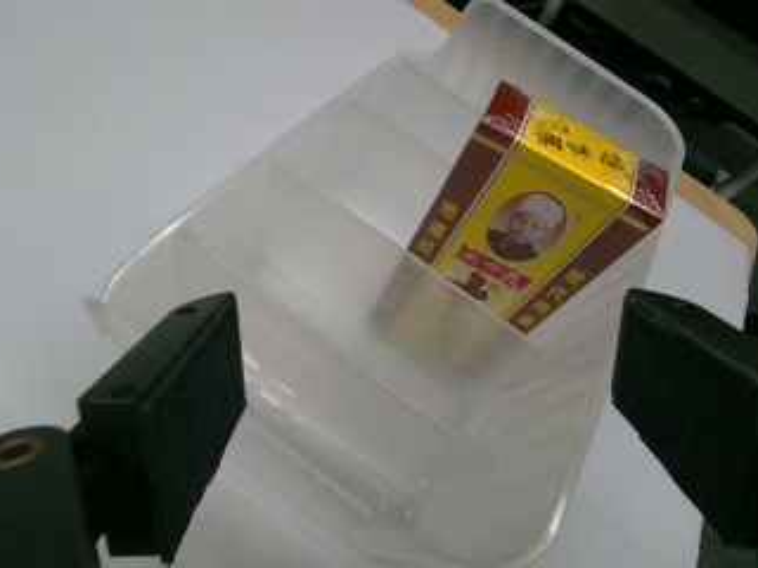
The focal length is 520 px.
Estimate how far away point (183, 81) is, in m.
0.29
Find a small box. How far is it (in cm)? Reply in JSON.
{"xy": [548, 204], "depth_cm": 15.7}
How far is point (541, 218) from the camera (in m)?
0.16
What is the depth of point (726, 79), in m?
1.46
